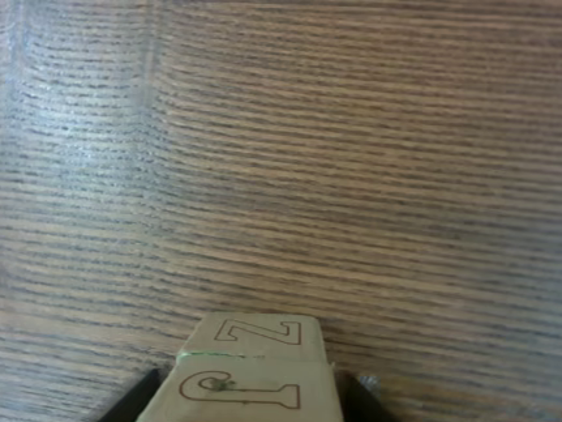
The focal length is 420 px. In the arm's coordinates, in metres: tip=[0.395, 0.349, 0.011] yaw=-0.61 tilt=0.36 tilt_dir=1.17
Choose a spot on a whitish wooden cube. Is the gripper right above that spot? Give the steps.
Whitish wooden cube: pixel (262, 397)
Spot straight below the gripper: (257, 354)
Gap right in the image ≈ 0.005 m
Gap up in the image ≈ 0.009 m, ignoring height (the point only appears below the landing spot because of the viewpoint)
Image right, in the arm's axes = (cos(yaw), sin(yaw)) = (cos(-0.61), sin(-0.61)) = (0.820, -0.573)
Image up, in the arm's axes = (-sin(yaw), cos(yaw)) = (0.573, 0.820)
Move = gap right * image right + gap up * image up = 0.005 * (0.820, -0.573) + 0.009 * (0.573, 0.820) = (0.009, 0.005) m
New position = tip + move = (0.395, 0.349) + (0.009, 0.005) = (0.404, 0.354) m
Length of the move = sqrt(0.009^2 + 0.005^2) = 0.010 m
Lined up (within 0.02 m)? 0.010 < 0.02, so yes
